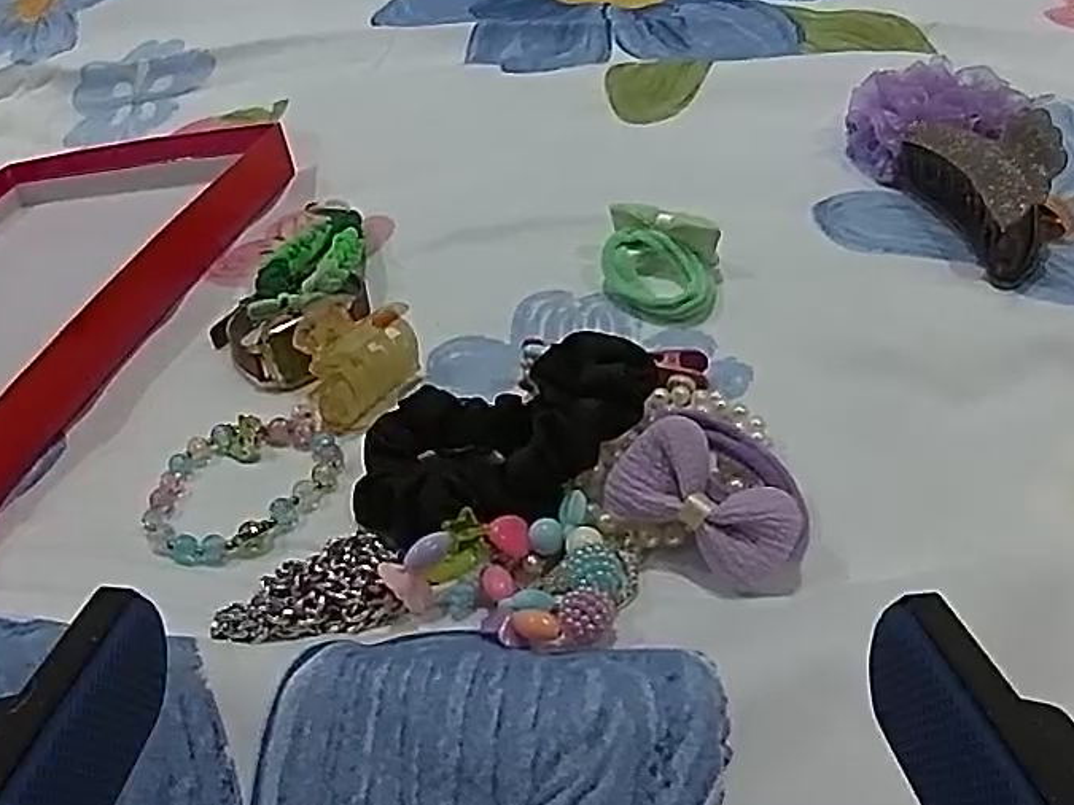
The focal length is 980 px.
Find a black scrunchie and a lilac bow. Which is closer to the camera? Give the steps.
Black scrunchie: at (441, 455), depth ≈ 27.7 cm
Lilac bow: at (750, 533), depth ≈ 23.1 cm
Compare the depths: 23.1 < 27.7
Closer: lilac bow
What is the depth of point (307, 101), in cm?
52.6
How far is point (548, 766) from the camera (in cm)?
18.1
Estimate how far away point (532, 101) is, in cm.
47.7
